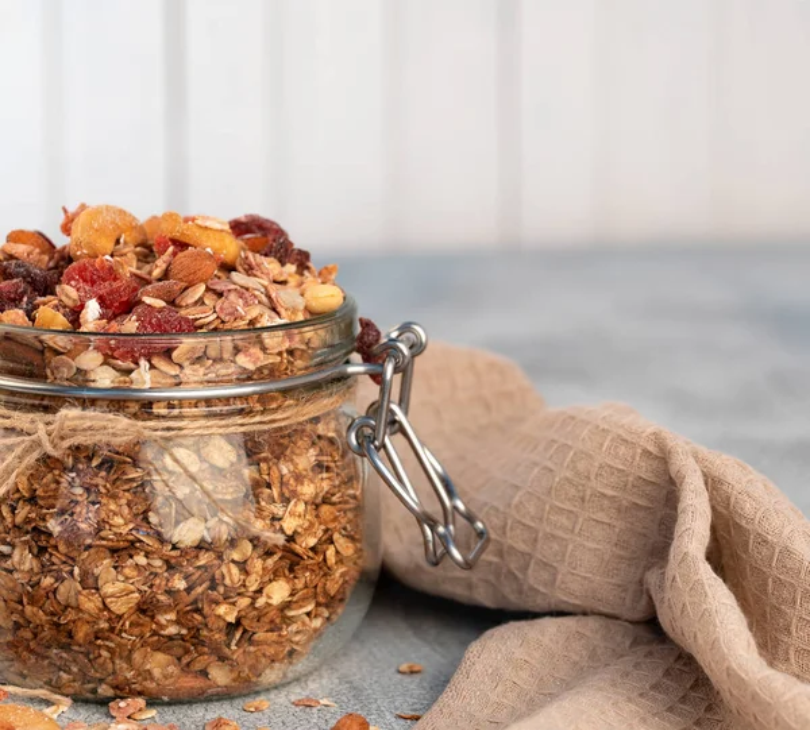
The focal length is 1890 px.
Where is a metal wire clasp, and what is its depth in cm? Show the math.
Position in the image: (389, 458)
Edge pixels: (378, 347), (465, 568)
Size in pixels = √((465 - 378)² + (568 - 347)²) = 238 px
Actual size ≈ 6.8 cm
Distance from the camera = focal length · actual size / size in pixels = 1890 · 6.8 / 238 = 54.0 cm
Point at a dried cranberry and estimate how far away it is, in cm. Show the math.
Position in the image: (149, 327)
Edge pixels: (107, 354), (182, 315)
Size in pixels = √((182 - 107)² + (354 - 315)²) = 85 px
Actual size ≈ 2.2 cm
Distance from the camera = focal length · actual size / size in pixels = 1890 · 2.2 / 85 = 48.9 cm
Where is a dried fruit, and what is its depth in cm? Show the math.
Position in the image: (103, 231)
Edge pixels: (70, 239), (139, 221)
Size in pixels = √((139 - 70)² + (239 - 221)²) = 71 px
Actual size ≈ 2.0 cm
Distance from the camera = focal length · actual size / size in pixels = 1890 · 2.0 / 71 = 53.2 cm
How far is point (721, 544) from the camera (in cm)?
53.6
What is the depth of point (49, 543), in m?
0.491
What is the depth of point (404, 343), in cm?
54.1
